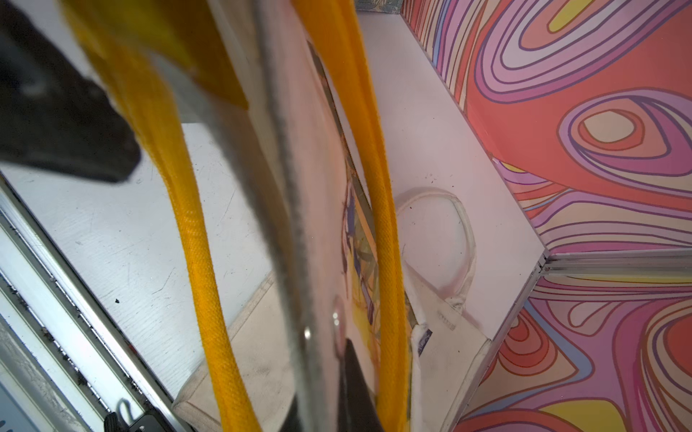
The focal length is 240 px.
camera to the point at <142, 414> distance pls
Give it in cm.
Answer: 27.4 centimetres
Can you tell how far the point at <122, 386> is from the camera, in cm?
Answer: 27.6 centimetres
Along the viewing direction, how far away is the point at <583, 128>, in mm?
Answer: 461 millimetres
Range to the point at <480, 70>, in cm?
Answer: 53.3 centimetres
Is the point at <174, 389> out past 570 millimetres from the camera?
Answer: no
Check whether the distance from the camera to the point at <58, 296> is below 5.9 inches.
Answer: no
